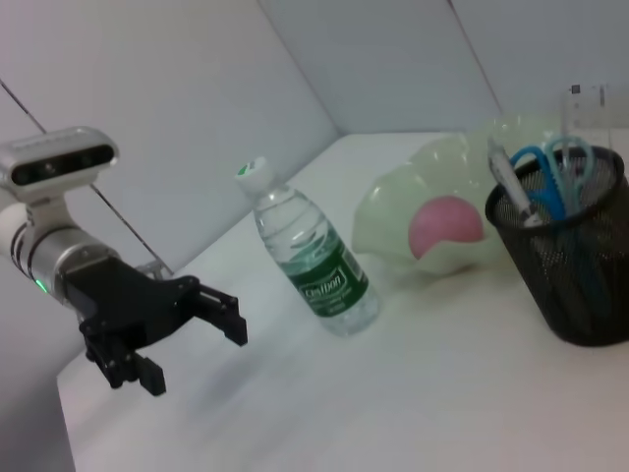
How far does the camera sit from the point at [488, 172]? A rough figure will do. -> approx. 0.61 m
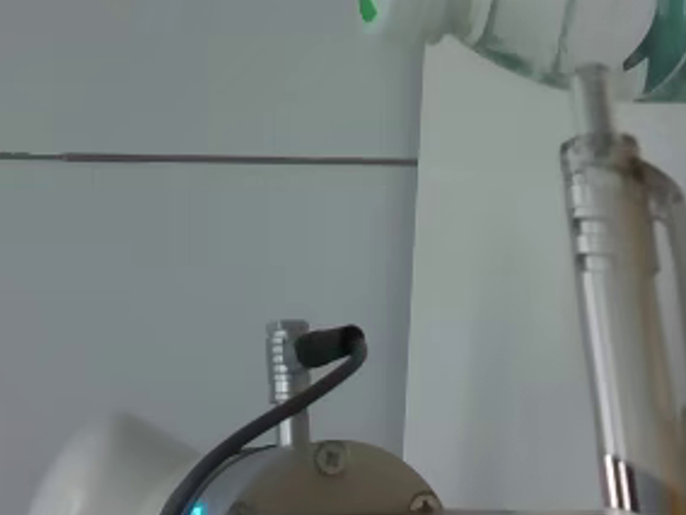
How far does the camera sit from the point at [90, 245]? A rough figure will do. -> approx. 0.84 m
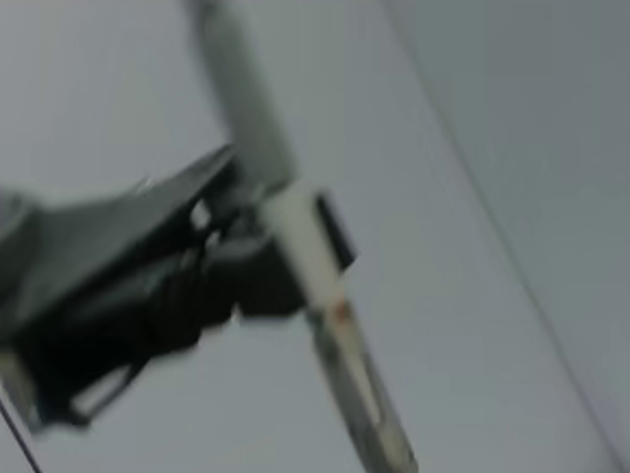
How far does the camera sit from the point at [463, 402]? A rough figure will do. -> approx. 0.97 m
